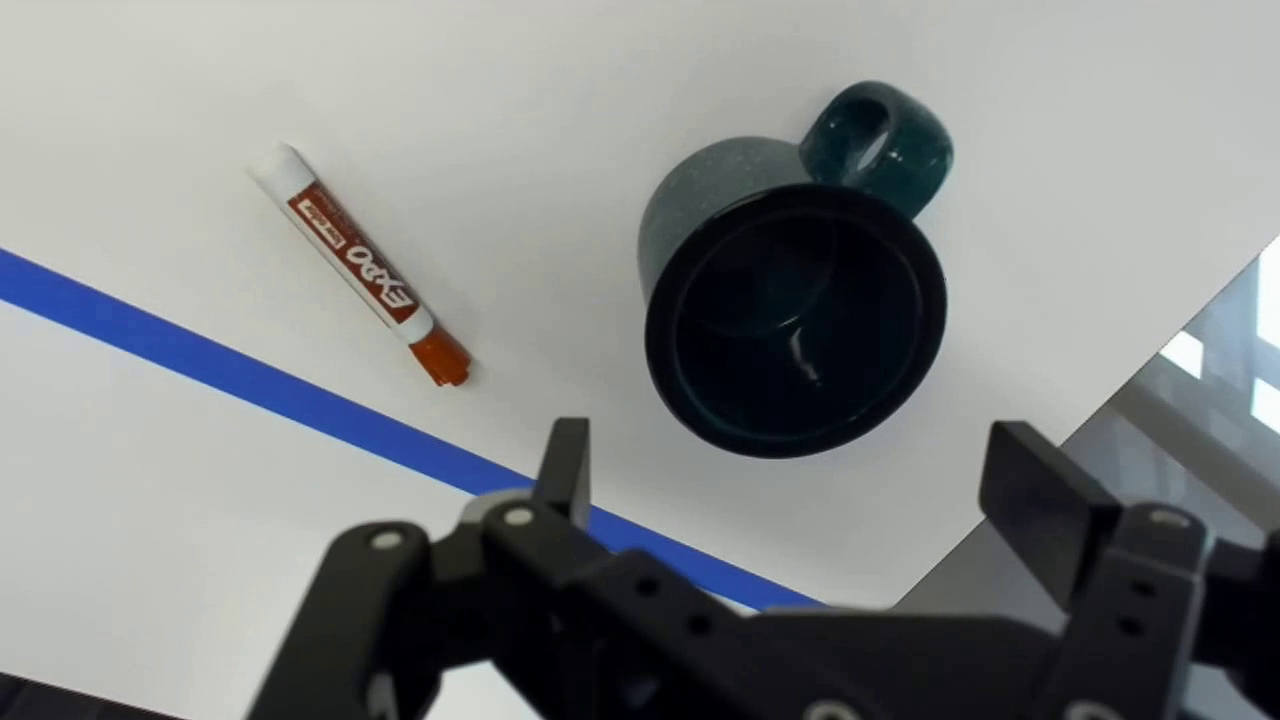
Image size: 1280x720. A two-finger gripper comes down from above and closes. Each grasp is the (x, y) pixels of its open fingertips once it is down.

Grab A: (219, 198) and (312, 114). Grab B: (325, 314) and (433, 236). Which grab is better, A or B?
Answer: B

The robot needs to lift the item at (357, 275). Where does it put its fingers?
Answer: [[344, 300], [412, 252]]

